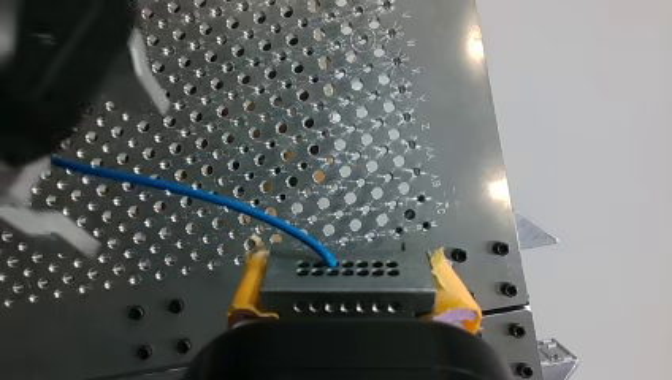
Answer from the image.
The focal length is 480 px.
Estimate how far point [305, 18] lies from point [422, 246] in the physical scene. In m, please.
They're about 0.185m apart.

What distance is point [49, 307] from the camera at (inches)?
I'd say 14.3in.

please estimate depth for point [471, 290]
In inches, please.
Approximately 13.6in.

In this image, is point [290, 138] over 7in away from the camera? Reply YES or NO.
YES

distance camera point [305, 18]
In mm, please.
Somewhere near 343mm.

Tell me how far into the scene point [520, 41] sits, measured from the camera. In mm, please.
It's about 347mm away.

